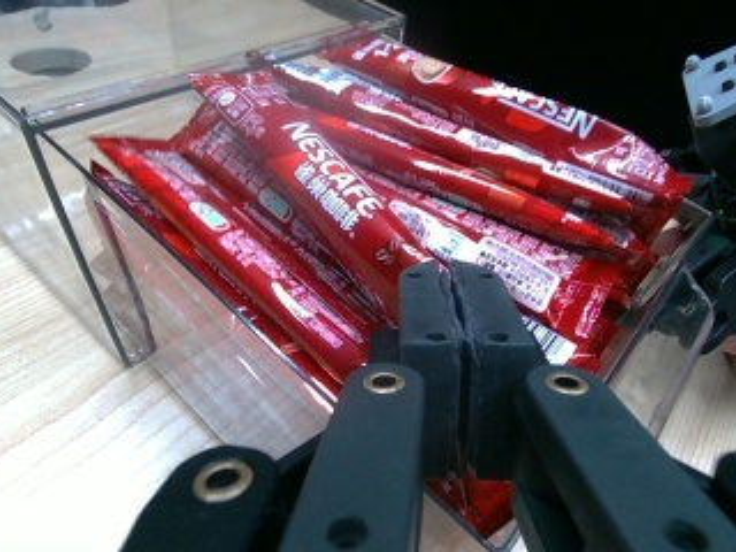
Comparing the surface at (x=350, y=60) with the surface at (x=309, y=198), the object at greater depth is the surface at (x=350, y=60).
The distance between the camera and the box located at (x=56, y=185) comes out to 14 centimeters.
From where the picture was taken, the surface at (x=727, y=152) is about 18 centimeters away.
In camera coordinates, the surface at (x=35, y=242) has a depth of 21 centimeters.
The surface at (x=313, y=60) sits 19 centimeters from the camera.
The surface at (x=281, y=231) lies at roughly 14 centimeters from the camera.
